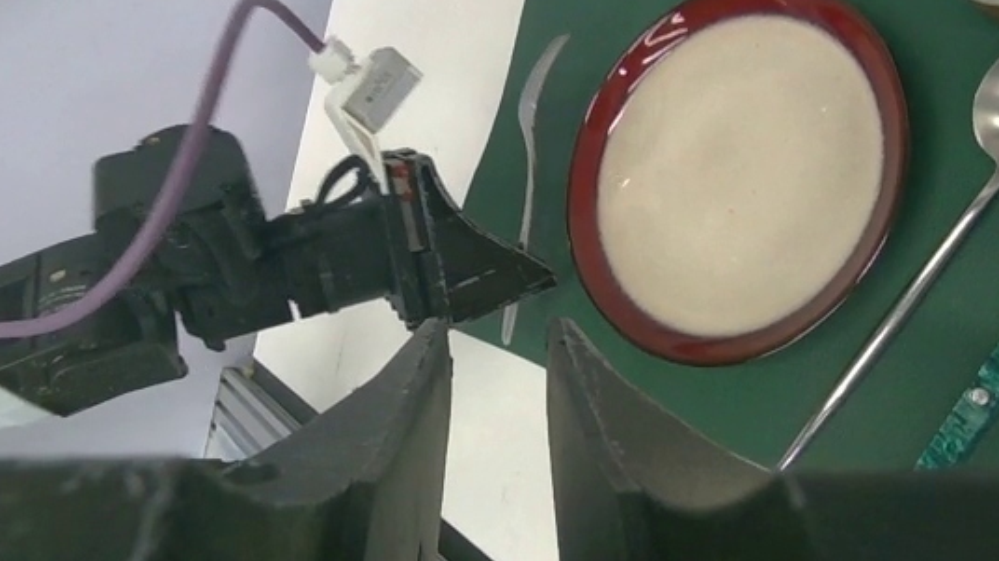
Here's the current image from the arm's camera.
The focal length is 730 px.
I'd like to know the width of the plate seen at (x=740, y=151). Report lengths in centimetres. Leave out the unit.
19.7
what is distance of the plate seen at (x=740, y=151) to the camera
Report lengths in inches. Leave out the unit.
14.8
